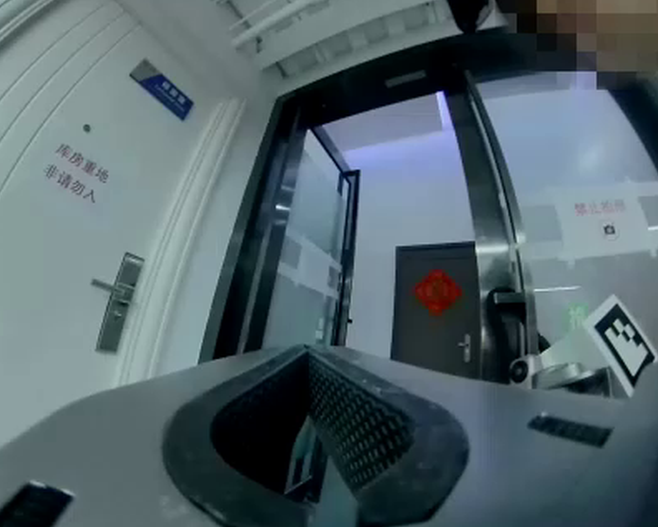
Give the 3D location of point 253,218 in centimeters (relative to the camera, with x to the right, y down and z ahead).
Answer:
(-33.9, -19.9, 107.5)

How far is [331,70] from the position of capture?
4.114ft

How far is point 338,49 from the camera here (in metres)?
1.213

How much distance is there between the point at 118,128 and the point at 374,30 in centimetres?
144.5

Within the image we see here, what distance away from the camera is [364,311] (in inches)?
143.81

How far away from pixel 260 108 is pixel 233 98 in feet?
0.729

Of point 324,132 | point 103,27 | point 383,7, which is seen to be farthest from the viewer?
point 324,132

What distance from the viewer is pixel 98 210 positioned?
0.575 m

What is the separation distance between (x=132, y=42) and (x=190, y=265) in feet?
3.016

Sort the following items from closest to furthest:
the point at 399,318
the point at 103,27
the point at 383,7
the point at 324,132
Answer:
the point at 103,27 < the point at 383,7 < the point at 324,132 < the point at 399,318

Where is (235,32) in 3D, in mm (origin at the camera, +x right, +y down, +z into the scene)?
(-500, -1289, 984)

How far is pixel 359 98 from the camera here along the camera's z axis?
128.9 centimetres

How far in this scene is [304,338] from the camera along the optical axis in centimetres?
128.6

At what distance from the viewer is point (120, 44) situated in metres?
0.508

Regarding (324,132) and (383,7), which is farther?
(324,132)

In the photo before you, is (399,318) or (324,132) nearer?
(324,132)

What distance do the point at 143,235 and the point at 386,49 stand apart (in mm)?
1568

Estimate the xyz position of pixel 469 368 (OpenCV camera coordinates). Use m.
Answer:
(1.796, 1.363, 2.992)

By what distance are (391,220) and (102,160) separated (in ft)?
12.459

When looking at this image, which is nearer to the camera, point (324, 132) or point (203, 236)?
point (203, 236)

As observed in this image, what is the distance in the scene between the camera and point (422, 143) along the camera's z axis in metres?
4.098

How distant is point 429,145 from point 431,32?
333.4 centimetres

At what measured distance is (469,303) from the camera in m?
3.216
